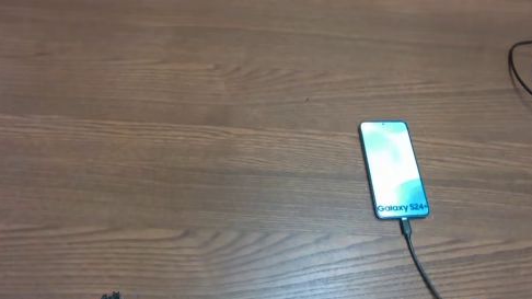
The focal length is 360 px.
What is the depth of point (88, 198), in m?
0.450
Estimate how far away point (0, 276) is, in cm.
40.0
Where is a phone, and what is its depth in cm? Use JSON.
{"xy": [400, 200], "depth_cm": 48.7}
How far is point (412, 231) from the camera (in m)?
0.476
